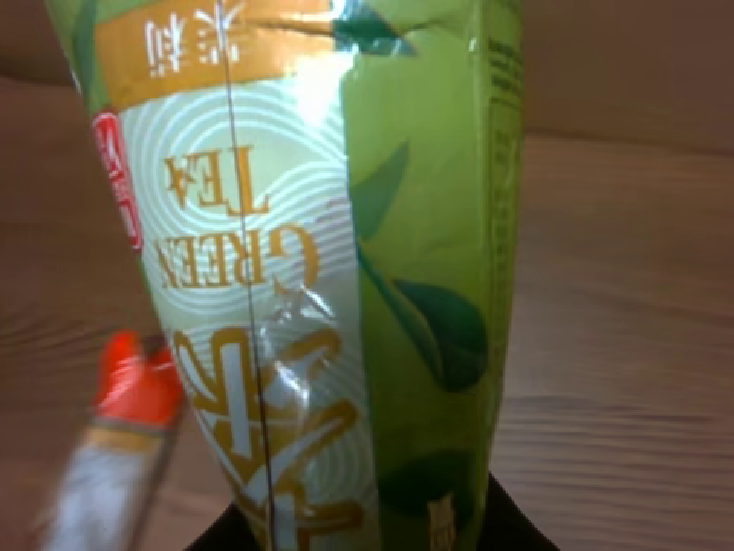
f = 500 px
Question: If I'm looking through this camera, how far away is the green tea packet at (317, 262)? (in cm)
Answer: 5.2 centimeters

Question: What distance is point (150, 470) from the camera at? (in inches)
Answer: 15.0 inches

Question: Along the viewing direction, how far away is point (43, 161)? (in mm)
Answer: 511 millimeters

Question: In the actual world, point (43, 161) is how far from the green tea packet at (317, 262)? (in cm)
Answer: 57.6 centimeters

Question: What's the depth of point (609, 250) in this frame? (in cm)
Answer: 43.8 centimeters

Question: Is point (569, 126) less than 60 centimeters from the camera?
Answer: yes

